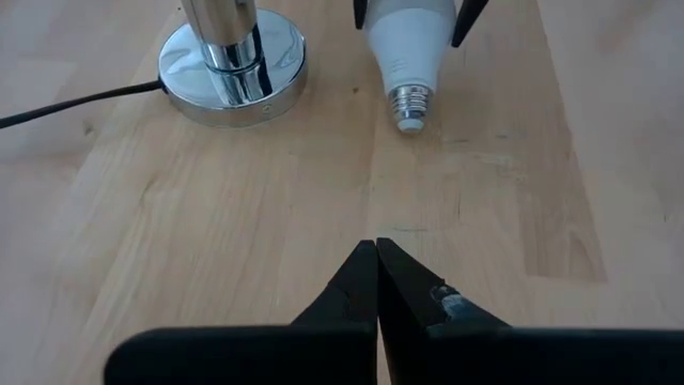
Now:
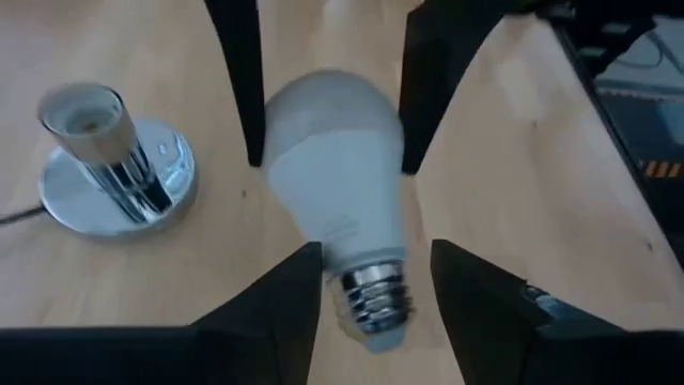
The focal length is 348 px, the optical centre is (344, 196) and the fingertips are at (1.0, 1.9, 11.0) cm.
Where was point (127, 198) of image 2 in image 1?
[236, 78]
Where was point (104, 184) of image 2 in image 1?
[216, 62]
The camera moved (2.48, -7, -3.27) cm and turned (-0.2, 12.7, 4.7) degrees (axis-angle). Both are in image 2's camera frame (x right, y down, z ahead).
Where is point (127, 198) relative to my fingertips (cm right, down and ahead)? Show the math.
Same point in image 1: (236, 78)
Lens distortion: small
With the camera's turn undone = (236, 78) rotated by (0.2, -12.7, -4.7) degrees = (133, 78)
Disparity in y = 78 − 198 = -120 px
Pixels from centre = 78 − 196 = -118 px
Depth = (focal length × move down − pixels from centre × move ahead) / disparity = (348 × (-7) − (-118) × (-3.27)) / (-120) = (-2436 − 385.86) / (-120) = -2821.86 / (-120) = 23.5 cm
Right of the camera ≈ -14.8 cm
Down from the camera ≈ 0.2 cm
Offset = (right, down, depth) − fingertips = (-14.8, 0.2, 23.5) − (1.0, 1.9, 11.0) = (-15.8, -1.7, 12.5) cm
Between the fingers? no
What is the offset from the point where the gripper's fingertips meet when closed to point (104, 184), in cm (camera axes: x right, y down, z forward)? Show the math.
Same point in image 1: (216, 62)
Lens distortion: small
With the camera's turn undone = (216, 62) rotated by (0.2, -12.7, -4.7) degrees = (106, 60)
Disparity in y = 60 − 184 = -124 px
Pixels from centre = 60 − 196 = -136 px
Depth = (focal length × move down − pixels from centre × move ahead) / disparity = (348 × (-7) − (-136) × (-3.27)) / (-124) = (-2436 − 444.72) / (-124) = -2880.72 / (-124) = 23.2 cm
Right of the camera ≈ -16.3 cm
Down from the camera ≈ -0.8 cm
Offset = (right, down, depth) − fingertips = (-16.3, -0.8, 23.2) − (1.0, 1.9, 11.0) = (-17.3, -2.7, 12.2) cm
Between the fingers? no
